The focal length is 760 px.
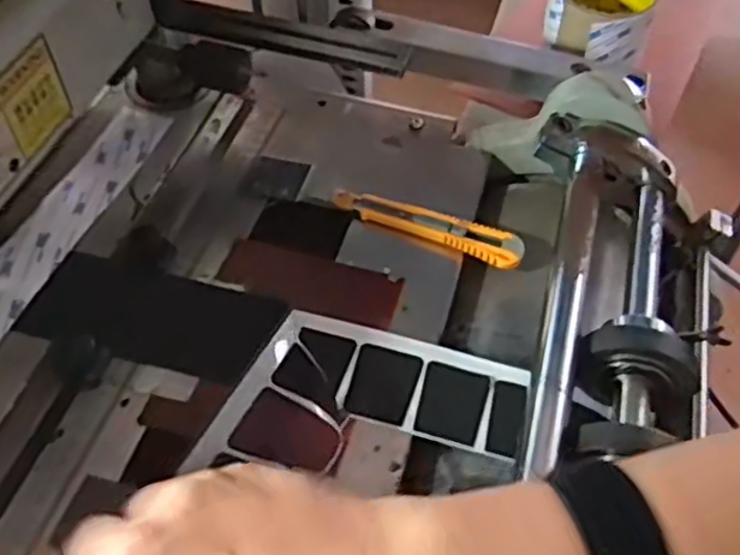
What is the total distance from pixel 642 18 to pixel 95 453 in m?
0.48

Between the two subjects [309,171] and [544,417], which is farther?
[309,171]

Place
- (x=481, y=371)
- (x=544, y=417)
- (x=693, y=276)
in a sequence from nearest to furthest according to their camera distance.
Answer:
(x=544, y=417), (x=481, y=371), (x=693, y=276)

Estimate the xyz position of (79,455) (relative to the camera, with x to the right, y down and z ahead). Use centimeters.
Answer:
(-14.8, 9.1, 41.3)

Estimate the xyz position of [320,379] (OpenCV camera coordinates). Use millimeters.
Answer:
(-25, 53, 416)

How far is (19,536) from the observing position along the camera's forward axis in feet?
1.28

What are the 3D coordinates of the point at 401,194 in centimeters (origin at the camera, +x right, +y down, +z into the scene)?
(2.3, -5.9, 52.1)

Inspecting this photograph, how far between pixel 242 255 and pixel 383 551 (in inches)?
11.82

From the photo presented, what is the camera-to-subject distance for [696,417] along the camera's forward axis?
44.5 cm

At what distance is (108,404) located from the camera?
0.43m

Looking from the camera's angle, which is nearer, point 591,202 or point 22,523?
point 22,523

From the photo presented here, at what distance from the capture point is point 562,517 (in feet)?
0.72

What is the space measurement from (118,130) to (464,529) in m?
0.44

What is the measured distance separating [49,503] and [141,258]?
5.80 inches

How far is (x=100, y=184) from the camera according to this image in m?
0.52

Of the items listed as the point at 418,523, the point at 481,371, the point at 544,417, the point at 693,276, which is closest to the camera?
the point at 418,523

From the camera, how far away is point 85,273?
18.58 inches

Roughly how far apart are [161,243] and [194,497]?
0.27m

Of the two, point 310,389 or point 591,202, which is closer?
point 310,389

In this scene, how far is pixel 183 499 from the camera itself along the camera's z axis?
23.6 cm

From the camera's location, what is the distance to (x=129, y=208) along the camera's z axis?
51.2 centimetres

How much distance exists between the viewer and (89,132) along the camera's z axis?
0.56m
